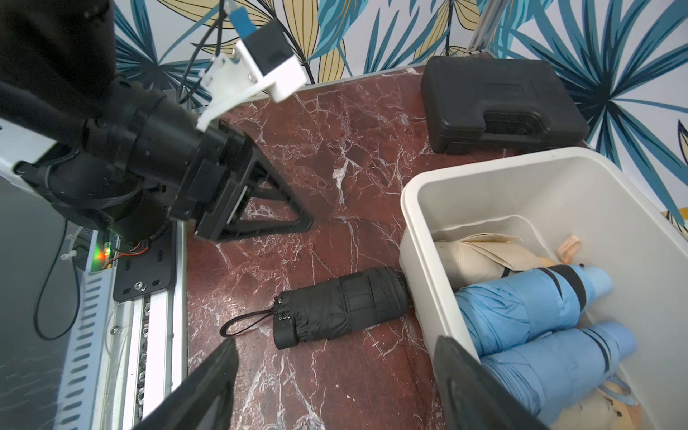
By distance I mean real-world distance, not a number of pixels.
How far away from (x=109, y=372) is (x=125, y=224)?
16.0cm

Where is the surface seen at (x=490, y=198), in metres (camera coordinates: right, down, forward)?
(0.173, -0.014, 0.275)

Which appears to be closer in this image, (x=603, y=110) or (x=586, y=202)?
(x=586, y=202)

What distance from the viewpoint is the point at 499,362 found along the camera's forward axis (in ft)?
0.667

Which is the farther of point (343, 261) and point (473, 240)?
point (343, 261)

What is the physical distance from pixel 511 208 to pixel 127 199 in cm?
45.8

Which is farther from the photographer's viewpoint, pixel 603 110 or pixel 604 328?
pixel 603 110

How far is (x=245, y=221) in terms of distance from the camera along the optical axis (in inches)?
7.23

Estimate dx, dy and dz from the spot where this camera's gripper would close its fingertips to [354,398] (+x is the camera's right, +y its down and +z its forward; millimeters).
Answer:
(17, 143, 173)

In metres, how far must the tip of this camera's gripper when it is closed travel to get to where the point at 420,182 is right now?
0.169

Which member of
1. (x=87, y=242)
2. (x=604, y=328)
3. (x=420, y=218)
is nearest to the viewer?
(x=420, y=218)

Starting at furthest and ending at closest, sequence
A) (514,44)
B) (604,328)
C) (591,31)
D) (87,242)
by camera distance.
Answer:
(514,44)
(591,31)
(87,242)
(604,328)

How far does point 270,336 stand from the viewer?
11.73 inches

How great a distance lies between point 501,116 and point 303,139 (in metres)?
0.344

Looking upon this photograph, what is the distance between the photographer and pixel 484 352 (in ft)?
0.711

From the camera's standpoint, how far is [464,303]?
232 mm

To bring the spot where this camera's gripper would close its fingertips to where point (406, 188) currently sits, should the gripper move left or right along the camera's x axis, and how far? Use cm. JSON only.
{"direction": "right", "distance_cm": 6.3}

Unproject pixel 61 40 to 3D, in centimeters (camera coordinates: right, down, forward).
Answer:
(-12.4, -7.2, 10.8)

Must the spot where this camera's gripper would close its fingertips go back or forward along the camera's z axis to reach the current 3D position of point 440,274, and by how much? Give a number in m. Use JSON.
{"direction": "forward", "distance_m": 0.089}

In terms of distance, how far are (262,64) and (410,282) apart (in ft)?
0.831

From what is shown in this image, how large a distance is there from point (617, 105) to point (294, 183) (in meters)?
0.577

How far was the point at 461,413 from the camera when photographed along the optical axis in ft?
0.262

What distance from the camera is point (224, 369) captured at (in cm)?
8.3

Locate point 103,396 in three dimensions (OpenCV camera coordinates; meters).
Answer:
(-0.260, 0.190, 0.266)

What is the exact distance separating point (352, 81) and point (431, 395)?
53.8 cm

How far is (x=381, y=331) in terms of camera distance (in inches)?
11.83

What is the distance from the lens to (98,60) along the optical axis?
126 mm
